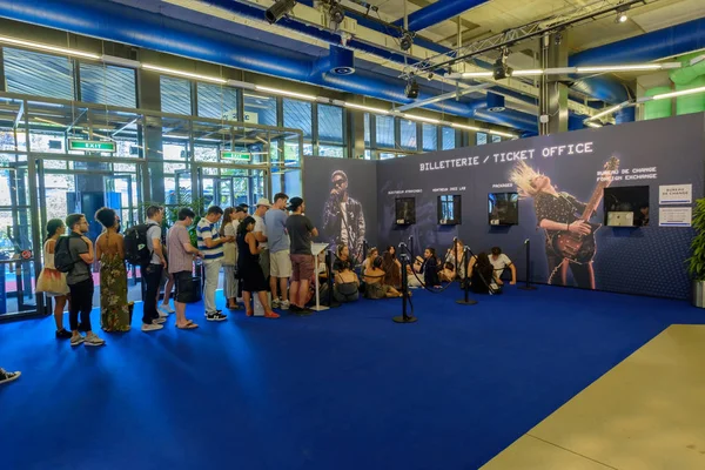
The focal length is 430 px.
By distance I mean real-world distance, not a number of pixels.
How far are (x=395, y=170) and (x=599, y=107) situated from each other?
33.2 feet

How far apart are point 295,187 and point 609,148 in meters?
5.97

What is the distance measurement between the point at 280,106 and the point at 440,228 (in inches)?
221

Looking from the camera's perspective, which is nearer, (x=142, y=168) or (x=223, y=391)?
(x=223, y=391)

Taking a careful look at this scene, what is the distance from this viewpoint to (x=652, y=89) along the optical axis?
1200 centimetres

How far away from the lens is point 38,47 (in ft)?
23.3

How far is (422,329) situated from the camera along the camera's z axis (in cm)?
518

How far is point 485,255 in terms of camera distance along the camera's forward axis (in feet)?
24.6

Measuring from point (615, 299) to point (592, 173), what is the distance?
7.04 ft

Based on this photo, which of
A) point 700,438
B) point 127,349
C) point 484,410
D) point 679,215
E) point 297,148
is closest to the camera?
point 700,438

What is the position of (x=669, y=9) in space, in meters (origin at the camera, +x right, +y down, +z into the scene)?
(6.58, -4.67, 8.90)

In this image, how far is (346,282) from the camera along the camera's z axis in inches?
264

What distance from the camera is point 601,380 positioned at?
3.31 meters

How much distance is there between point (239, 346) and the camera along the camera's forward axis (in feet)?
15.3

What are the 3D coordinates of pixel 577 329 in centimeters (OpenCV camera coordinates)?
(266, 112, 507)

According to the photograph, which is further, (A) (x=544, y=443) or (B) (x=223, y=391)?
(B) (x=223, y=391)

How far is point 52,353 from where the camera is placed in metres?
4.57

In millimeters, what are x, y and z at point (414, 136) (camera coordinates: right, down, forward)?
(2209, -3513, 15336)

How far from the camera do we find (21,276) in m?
6.10

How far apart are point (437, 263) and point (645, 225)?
3390 millimetres

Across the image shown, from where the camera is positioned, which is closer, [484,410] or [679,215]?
[484,410]

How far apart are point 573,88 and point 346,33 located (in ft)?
22.9

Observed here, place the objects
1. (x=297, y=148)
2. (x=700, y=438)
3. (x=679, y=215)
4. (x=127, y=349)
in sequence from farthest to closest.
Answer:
(x=297, y=148) > (x=679, y=215) > (x=127, y=349) > (x=700, y=438)
